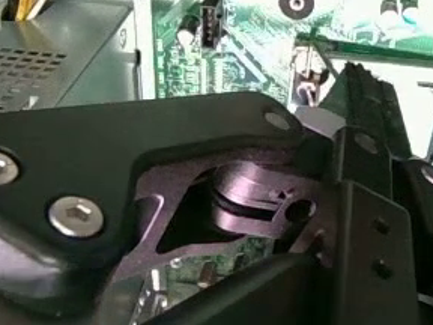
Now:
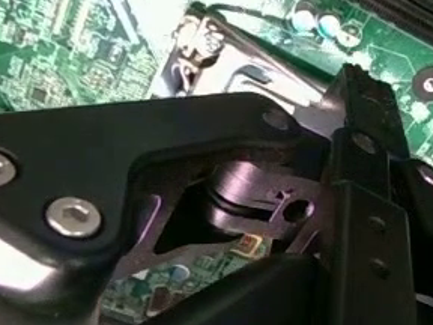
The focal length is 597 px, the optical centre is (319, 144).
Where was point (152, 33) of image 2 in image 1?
[275, 70]
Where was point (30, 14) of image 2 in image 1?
[182, 86]
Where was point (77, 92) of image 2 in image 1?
hidden
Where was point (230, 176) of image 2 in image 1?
moved
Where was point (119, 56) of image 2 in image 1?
hidden
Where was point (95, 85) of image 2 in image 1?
hidden
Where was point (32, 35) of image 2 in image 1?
hidden
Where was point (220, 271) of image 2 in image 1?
hidden
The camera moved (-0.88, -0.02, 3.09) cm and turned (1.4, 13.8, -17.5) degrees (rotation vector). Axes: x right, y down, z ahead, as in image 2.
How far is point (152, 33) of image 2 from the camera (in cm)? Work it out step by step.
Same point in image 1: (275, 70)
Lens distortion: small
With the camera's turn undone = (275, 70) rotated by (-1.4, -13.8, 17.5) degrees = (151, 49)
Disparity in y = 49 - 33 = 16 px
Pixels from centre = 49 - 144 = -95 px
Depth = (focal length * move down - pixels from centre * move ahead) / disparity = (597 * (-0.02) - (-95) * 3.09) / 16 = (-11.94 - (-293.55)) / 16 = 281.61 / 16 = 17.6 cm
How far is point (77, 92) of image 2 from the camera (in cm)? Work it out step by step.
Same point in image 1: hidden, so can't triangulate
Estimated depth ≈ 18.8 cm
